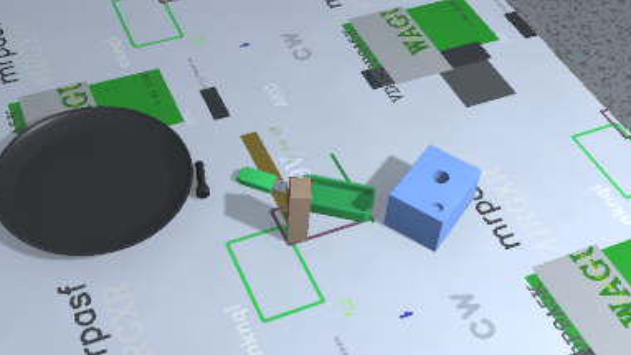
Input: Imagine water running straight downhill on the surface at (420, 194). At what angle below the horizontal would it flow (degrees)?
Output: around 0°
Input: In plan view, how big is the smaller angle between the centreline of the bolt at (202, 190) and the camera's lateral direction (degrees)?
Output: around 80°
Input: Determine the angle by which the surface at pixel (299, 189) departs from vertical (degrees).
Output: around 88°
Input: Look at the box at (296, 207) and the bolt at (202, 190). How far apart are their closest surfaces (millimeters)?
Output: around 73 millimetres
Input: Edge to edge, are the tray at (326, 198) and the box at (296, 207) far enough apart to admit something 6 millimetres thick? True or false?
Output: true
